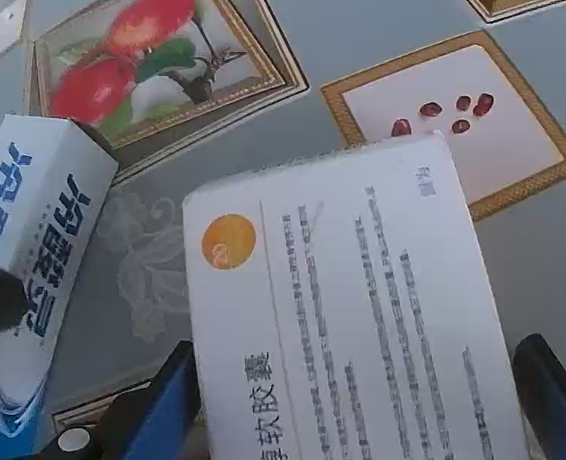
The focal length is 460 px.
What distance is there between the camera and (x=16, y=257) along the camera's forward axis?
134 mm

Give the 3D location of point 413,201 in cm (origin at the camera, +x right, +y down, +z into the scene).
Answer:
(3.0, -0.7, 10.3)

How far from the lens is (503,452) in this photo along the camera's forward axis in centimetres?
7.9

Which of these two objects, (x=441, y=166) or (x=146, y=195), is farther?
(x=146, y=195)

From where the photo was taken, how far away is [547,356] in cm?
8.9

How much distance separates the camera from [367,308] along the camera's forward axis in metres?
0.097

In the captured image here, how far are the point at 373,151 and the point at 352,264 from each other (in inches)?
1.16

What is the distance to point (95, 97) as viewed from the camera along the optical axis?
0.630ft

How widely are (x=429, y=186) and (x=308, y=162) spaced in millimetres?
31

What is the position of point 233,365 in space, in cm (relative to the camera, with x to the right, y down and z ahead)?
(-1.2, 3.1, 10.2)

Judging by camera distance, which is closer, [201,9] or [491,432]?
[491,432]

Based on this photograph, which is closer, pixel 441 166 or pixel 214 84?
pixel 441 166

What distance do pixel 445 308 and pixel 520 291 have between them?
4.1 cm

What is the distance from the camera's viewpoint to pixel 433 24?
0.157 metres

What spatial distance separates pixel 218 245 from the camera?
113 millimetres

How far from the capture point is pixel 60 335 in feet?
0.515

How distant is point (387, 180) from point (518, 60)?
0.085m

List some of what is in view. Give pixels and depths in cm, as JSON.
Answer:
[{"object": "blue box", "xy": [27, 221], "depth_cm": 13.5}]
